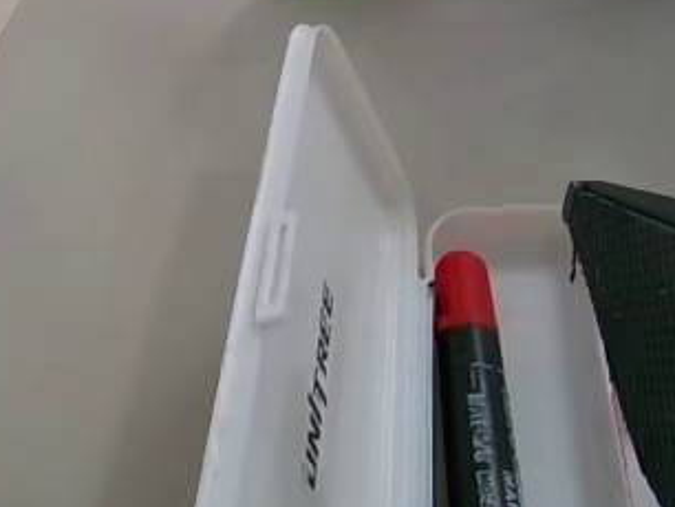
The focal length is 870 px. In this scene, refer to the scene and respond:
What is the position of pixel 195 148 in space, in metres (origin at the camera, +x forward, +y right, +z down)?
(0.315, -0.052, -0.038)

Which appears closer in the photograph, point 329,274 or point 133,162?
point 329,274

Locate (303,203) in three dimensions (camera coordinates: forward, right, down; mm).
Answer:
(180, -7, -10)

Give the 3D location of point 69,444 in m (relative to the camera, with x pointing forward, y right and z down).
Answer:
(0.240, -0.074, 0.053)

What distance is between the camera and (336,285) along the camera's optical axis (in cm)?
19.6

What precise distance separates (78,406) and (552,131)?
179 millimetres

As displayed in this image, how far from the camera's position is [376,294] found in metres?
0.223

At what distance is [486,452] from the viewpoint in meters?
0.203

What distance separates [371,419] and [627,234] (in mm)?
117

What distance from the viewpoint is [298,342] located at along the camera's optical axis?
0.550 feet

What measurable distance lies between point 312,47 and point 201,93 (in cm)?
14.7

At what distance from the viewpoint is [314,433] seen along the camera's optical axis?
0.170 meters

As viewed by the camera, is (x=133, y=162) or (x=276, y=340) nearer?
(x=276, y=340)

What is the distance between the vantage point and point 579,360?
0.798 feet

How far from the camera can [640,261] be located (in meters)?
0.091

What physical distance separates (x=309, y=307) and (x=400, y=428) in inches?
1.87

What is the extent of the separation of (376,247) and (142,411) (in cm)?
8.1

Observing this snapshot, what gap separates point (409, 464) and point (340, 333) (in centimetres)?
3.5

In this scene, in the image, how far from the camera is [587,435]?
0.230 metres

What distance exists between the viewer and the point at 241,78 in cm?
34.1
